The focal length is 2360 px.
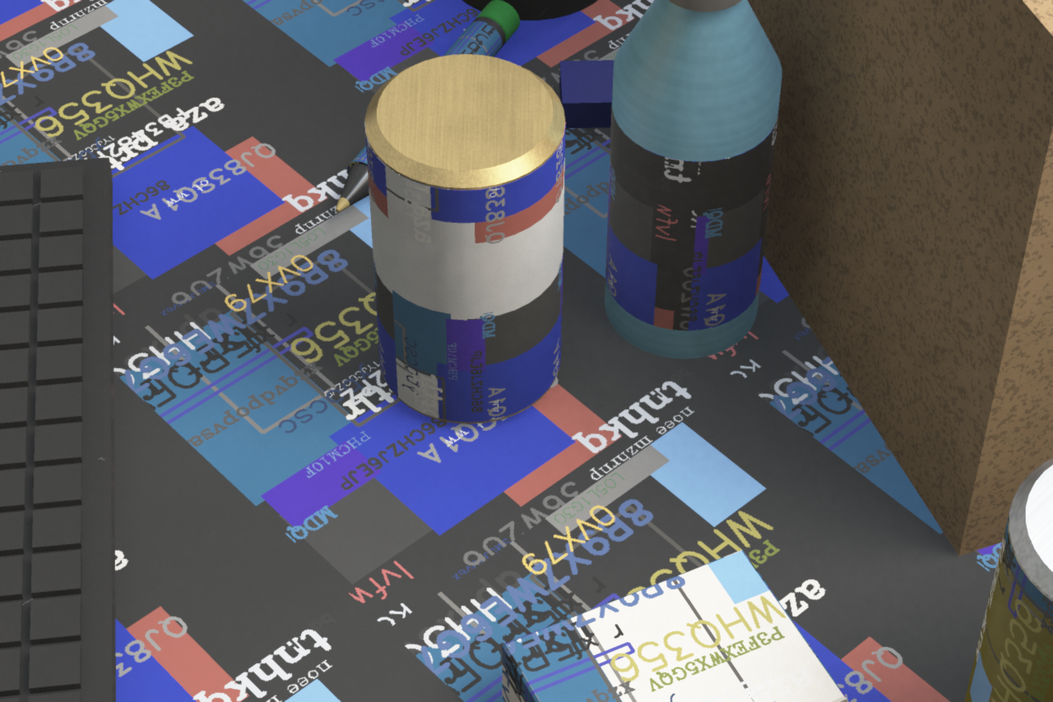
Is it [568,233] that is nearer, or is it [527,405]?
[527,405]

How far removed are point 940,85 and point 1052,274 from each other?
0.067 meters

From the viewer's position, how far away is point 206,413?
84.8cm

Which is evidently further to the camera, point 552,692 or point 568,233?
point 568,233

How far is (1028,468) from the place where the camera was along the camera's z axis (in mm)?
782

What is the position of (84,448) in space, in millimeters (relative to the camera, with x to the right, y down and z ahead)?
(-153, 34, 818)

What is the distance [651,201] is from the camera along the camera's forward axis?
2.674ft

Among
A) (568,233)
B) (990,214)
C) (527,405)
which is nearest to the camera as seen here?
(990,214)

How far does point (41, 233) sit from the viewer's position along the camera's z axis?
888 millimetres

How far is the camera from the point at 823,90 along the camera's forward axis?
0.808m

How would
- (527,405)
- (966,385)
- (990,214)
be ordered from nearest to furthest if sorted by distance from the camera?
(990,214), (966,385), (527,405)

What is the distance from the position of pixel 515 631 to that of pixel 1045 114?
0.248 metres

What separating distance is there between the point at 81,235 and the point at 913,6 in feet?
1.095

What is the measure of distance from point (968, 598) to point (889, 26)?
0.194 m

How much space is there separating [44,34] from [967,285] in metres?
0.439

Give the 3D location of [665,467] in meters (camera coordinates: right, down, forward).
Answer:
(0.049, 0.041, 0.831)

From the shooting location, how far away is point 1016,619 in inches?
26.18

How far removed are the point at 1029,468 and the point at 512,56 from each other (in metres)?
0.311

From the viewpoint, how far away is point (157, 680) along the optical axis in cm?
76.9

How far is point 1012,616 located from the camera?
26.27 inches

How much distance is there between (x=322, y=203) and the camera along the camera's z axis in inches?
36.36

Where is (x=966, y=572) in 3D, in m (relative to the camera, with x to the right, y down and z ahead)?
(0.149, 0.075, 0.800)

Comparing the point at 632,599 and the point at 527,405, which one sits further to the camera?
the point at 527,405
